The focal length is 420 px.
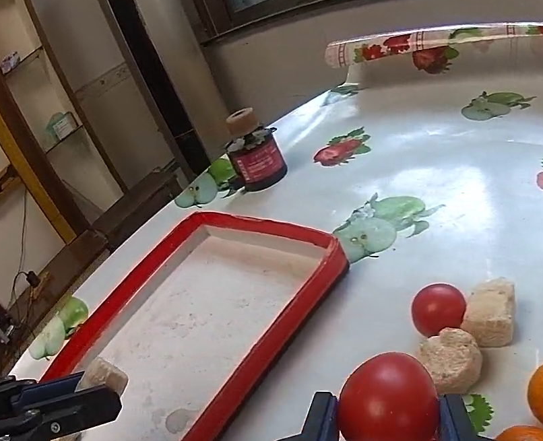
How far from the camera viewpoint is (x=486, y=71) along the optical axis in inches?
20.07

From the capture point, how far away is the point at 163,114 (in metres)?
1.99

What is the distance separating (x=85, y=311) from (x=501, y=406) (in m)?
0.43

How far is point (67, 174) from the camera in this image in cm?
200.6

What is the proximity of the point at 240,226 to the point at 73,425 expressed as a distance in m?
0.25

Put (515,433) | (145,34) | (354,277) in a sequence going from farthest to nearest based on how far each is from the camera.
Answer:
(145,34), (354,277), (515,433)

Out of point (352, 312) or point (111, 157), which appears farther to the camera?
point (111, 157)

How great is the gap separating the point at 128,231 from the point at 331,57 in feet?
3.95

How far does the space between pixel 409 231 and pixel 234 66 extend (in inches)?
78.55

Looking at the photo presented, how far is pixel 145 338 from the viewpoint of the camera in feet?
1.16

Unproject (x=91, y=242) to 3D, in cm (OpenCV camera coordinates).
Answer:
(-90.2, 7.1, 193.4)

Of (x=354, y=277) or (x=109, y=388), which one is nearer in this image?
(x=109, y=388)

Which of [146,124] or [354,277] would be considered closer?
[354,277]

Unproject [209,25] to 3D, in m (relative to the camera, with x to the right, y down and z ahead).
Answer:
(-0.385, -1.046, 2.053)

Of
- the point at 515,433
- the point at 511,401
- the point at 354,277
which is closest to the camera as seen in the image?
the point at 515,433

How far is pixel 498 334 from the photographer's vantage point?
0.19 meters

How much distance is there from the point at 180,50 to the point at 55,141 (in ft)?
2.47

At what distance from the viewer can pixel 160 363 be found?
12.45 inches

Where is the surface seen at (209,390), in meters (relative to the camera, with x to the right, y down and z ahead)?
(-0.048, 0.114, 0.270)

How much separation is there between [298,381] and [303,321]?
0.162 feet

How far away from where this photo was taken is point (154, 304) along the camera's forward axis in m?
0.39

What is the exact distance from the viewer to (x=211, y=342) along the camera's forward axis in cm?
30.9

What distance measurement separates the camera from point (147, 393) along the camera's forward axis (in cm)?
29.6
